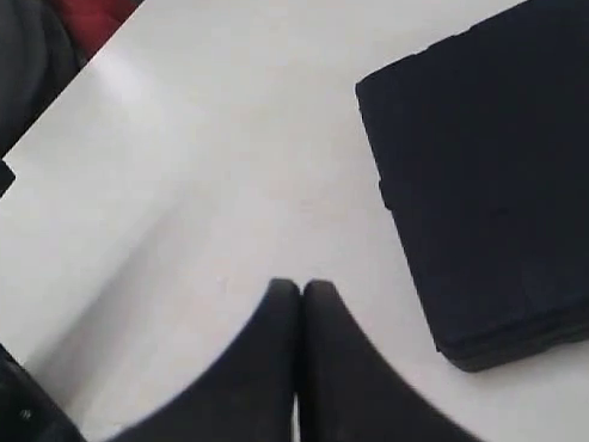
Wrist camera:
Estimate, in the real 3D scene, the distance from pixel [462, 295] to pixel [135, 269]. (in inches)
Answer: 13.6in
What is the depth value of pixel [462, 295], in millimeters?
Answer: 400mm
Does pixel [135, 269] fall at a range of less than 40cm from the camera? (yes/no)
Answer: no
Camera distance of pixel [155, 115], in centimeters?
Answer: 72.4cm
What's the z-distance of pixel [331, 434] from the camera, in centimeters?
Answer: 6.7cm
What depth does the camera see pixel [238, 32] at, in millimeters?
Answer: 734mm
